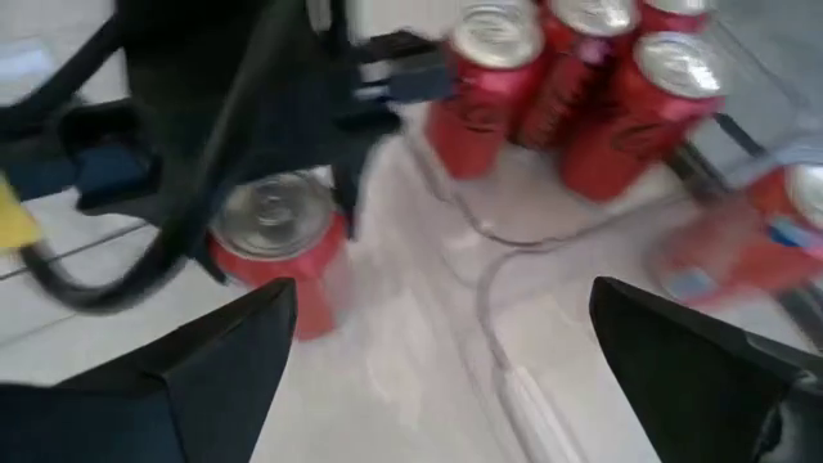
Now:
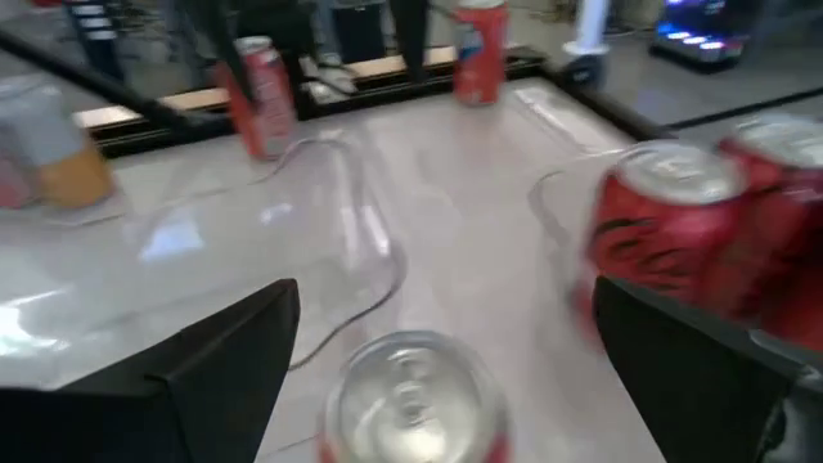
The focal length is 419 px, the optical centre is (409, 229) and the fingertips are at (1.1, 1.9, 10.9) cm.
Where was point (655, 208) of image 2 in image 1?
[473, 70]
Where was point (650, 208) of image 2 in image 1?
[469, 70]
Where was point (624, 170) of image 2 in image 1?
[456, 33]
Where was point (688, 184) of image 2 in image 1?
[501, 49]
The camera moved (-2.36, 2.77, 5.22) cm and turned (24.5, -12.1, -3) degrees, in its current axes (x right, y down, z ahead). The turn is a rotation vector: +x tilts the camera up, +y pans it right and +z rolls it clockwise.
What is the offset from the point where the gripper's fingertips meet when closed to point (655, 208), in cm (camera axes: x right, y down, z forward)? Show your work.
Same point in image 1: (473, 70)
Lens distortion: small
With the camera's turn undone = (473, 70) rotated by (-24.5, 12.1, 3) degrees = (566, 259)
Disparity in x = 566 - 655 = -89 px
Pixels from centre = 566 - 409 = 157 px
Depth = (focal length * move right - pixels from centre * move ahead) / disparity = (419 * (-2.36) - 157 * 5.22) / (-89) = (-988.84 - 819.54) / (-89) = -1808.38 / (-89) = 20.3 cm
Right of the camera: about 12.1 cm
Down from the camera: about -1.0 cm
Offset = (right, down, depth) - fingertips = (12.1, -1.0, 20.3) - (1.1, 1.9, 10.9) = (11.0, -2.9, 9.4) cm
Would closing now pinch that exact spot? no
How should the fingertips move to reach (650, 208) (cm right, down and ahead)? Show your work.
Same point in image 1: (469, 70)
Lens distortion: small
With the camera's turn undone = (469, 70) rotated by (-24.5, 12.1, 3) degrees = (561, 259)
Disparity in x = 561 - 650 = -89 px
Pixels from centre = 561 - 409 = 152 px
Depth = (focal length * move right - pixels from centre * move ahead) / disparity = (419 * (-2.36) - 152 * 5.22) / (-89) = (-988.84 - 793.44) / (-89) = -1782.28 / (-89) = 20.0 cm
Right of the camera = (x - centre x) * depth / focal length = (650 - 409) * 20.0 / 419 = 11.5 cm
Down from the camera = (y - centre y) * depth / focal length = (208 - 229) * 20.0 / 419 = -1.0 cm
Offset = (right, down, depth) - fingertips = (11.5, -1.0, 20.0) - (1.1, 1.9, 10.9) = (10.4, -2.9, 9.1) cm
Would closing now pinch that exact spot? no
